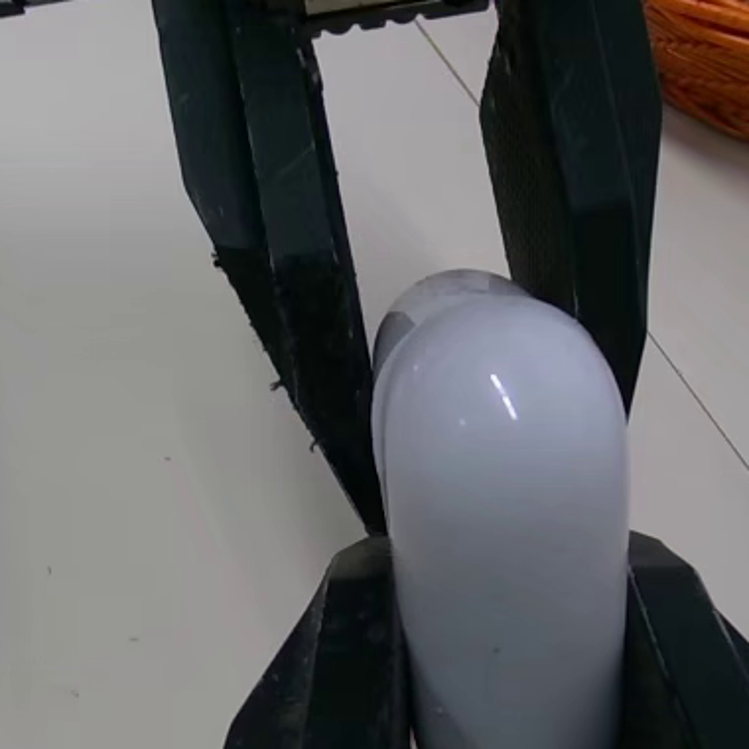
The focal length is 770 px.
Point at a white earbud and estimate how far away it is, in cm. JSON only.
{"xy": [497, 408], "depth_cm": 6.3}
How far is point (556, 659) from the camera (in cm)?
6.6
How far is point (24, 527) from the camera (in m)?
0.200
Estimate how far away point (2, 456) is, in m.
0.211
